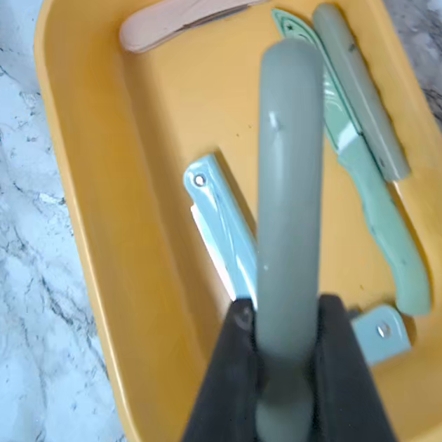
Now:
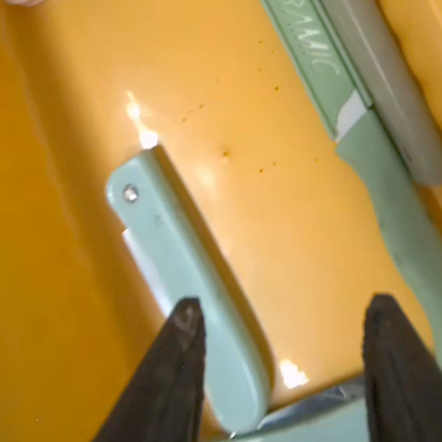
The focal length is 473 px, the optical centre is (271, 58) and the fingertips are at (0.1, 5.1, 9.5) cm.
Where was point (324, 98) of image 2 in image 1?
[331, 125]
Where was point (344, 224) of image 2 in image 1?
[339, 207]
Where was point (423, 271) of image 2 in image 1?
[388, 238]
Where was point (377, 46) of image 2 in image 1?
[367, 94]
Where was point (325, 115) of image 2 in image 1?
[331, 135]
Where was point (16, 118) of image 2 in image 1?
[124, 124]
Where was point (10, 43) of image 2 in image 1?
[122, 75]
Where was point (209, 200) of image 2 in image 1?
[250, 188]
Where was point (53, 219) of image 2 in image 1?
[145, 193]
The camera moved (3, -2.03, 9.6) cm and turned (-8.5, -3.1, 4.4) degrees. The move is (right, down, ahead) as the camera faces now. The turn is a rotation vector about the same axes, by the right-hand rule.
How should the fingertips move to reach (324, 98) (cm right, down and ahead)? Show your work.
In image 1: (331, 125)
Lens distortion: small, but non-square pixels can throw off triangulation
Depth: about 15.9 cm
Right of the camera = (x - centre x) * depth / focal length = (324 - 271) * 15.9 / 473 = 1.8 cm
Down from the camera = (y - centre y) * depth / focal length = (98 - 58) * 15.9 / 473 = 1.3 cm
Offset = (right, down, depth) - fingertips = (1.8, 1.3, 15.9) - (0.1, 5.1, 9.5) = (1.7, -3.8, 6.4) cm
Between the fingers? no
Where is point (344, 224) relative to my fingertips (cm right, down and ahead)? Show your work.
In image 1: (339, 207)
Lens distortion: small
Corrected for the turn = (339, 207) rotated by (8.5, 3.1, -4.4) degrees = (371, 127)
Shift in y = 127 - 224 = -97 px
Pixels from centre = 127 - 58 = 69 px
Depth = (focal length * move down - pixels from centre * move ahead) / shift = (473 * (-2.03) - 69 * 9.6) / (-97) = (-960.19 - 662.4) / (-97) = -1622.59 / (-97) = 16.7 cm
Right of the camera: about 2.6 cm
Down from the camera: about 5.5 cm
Offset = (right, down, depth) - fingertips = (2.6, 5.5, 16.7) - (0.1, 5.1, 9.5) = (2.5, 0.4, 7.2) cm
Between the fingers? no
